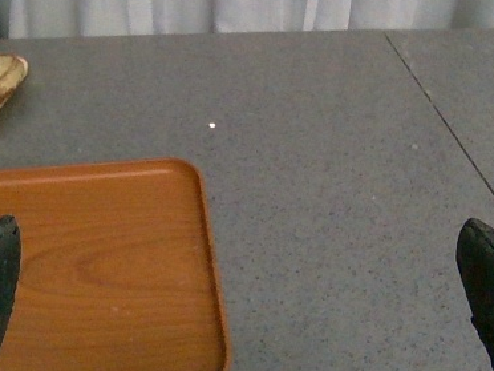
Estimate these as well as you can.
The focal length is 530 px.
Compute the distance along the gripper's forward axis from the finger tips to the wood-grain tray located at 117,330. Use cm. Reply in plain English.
15.2 centimetres along the approach axis.
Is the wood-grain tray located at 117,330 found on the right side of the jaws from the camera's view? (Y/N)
N
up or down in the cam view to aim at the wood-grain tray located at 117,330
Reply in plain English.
Should be down.
